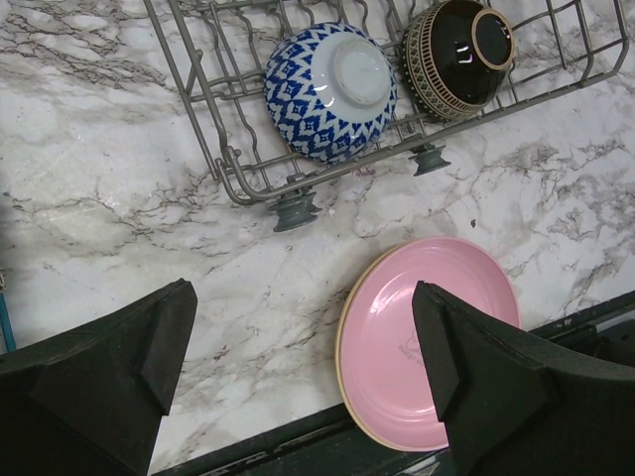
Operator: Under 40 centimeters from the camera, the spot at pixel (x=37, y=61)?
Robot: yep
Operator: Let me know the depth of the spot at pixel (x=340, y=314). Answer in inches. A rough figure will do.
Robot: roughly 13 inches
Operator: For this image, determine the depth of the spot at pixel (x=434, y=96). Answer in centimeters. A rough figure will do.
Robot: roughly 36 centimeters
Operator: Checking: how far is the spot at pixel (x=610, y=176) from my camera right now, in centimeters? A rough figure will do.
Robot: roughly 53 centimeters
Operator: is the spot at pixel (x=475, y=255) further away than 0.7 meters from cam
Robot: nope
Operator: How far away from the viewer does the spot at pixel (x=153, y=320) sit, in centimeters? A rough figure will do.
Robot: roughly 12 centimeters
